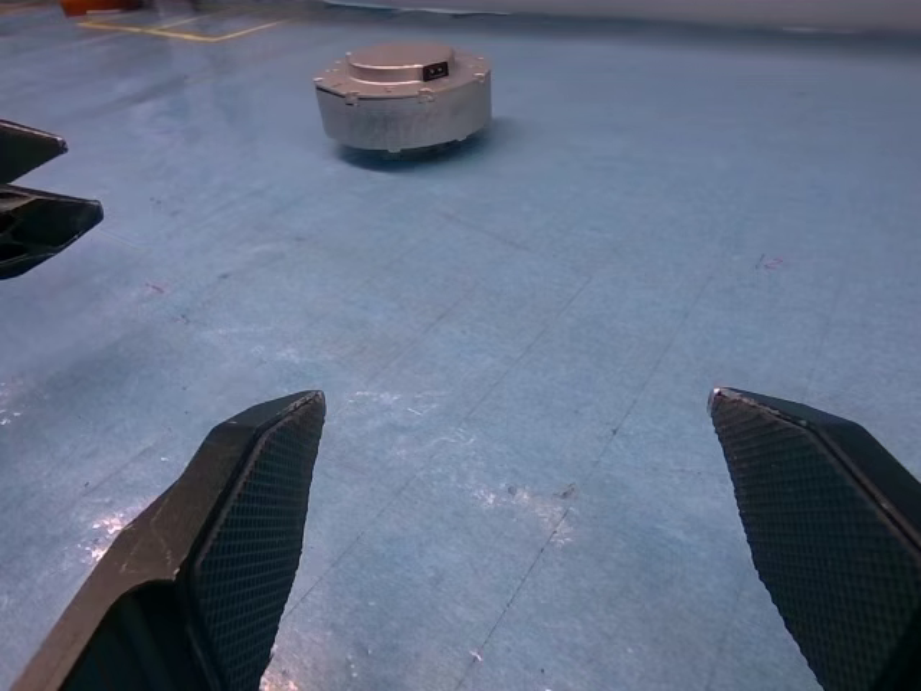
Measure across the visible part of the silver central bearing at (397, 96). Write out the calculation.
Real span ~ 9.2 cm
Edges: (319, 108), (489, 83)
Apparent span = sqrt((489 - 319)**2 + (108 - 83)**2) = 172 px
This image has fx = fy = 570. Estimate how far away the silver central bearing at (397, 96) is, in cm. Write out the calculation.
Depth = focal length * real span / apparent span = 570 * 9.2 / 172 = 30.5 cm
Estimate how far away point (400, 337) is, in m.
0.197
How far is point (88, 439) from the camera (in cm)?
16.5
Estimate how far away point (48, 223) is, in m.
0.190
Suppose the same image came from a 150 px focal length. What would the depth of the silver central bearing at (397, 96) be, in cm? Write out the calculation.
Depth = focal length * real span / apparent span = 150 * 9.2 / 172 = 8.0 cm
